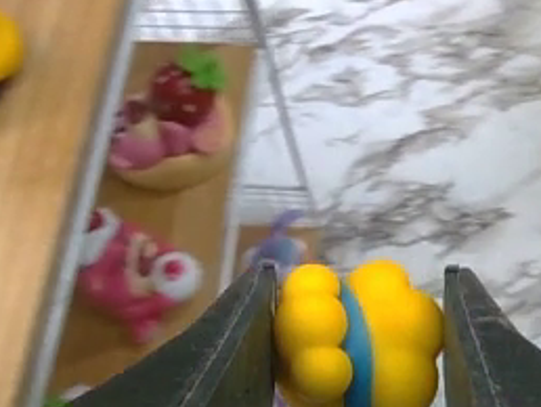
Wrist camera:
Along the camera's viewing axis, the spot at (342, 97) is 72.6 cm out.
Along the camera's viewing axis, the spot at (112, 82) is 25.3 cm out.
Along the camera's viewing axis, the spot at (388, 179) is 68.3 cm out.
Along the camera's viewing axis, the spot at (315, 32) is 76.4 cm out.
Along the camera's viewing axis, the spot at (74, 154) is 23.3 cm out.
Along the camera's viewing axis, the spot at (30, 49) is 25.3 cm out.
